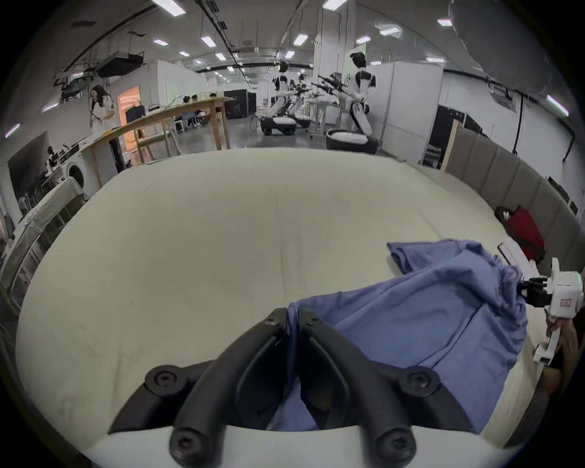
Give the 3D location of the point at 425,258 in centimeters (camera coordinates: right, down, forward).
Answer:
(21.4, 3.9, 22.5)

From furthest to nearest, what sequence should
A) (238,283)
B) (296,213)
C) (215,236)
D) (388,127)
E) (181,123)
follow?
(181,123), (388,127), (296,213), (215,236), (238,283)

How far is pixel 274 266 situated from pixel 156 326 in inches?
7.14

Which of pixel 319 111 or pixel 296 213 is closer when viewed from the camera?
pixel 296 213

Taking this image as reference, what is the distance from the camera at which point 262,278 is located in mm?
221

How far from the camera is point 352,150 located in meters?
2.023

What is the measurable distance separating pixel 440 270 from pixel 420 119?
291.7cm

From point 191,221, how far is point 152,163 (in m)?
0.688

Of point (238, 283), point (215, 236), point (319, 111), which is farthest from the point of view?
point (319, 111)

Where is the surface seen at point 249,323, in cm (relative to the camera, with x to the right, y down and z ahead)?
(-4.8, 10.0, 17.3)

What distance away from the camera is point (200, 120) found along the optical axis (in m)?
4.776

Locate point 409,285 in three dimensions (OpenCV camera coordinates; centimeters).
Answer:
(13.0, 5.7, 15.9)

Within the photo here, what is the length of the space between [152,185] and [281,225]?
0.492 meters

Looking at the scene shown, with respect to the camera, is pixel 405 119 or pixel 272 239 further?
pixel 405 119

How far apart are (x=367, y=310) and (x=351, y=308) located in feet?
0.053

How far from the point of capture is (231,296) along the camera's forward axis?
197 mm

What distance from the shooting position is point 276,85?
2447 mm

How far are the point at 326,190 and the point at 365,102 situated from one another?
2.362 m

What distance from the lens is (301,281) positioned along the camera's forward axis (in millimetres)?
222

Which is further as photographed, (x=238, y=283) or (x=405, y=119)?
(x=405, y=119)

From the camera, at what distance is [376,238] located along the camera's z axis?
0.960 feet

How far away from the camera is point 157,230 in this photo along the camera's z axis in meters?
0.280

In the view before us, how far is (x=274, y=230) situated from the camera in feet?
0.966
